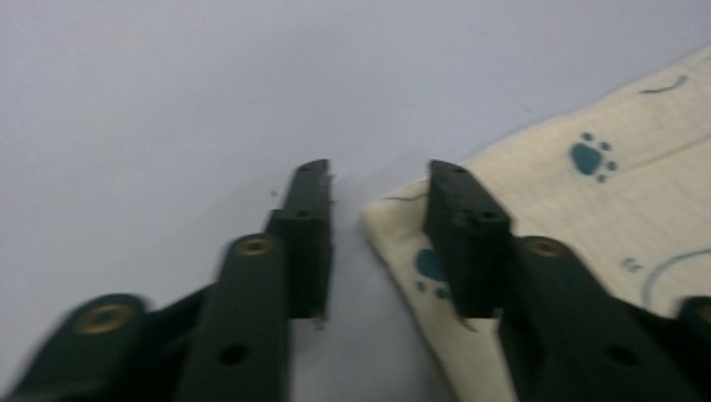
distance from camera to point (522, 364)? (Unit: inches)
3 inches.

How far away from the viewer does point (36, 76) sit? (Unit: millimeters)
126 millimeters.

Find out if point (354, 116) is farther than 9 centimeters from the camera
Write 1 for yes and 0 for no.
1

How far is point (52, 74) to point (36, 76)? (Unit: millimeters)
5 millimeters.

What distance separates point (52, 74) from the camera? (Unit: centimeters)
13 centimeters.

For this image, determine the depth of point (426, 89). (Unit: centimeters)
13 centimeters.

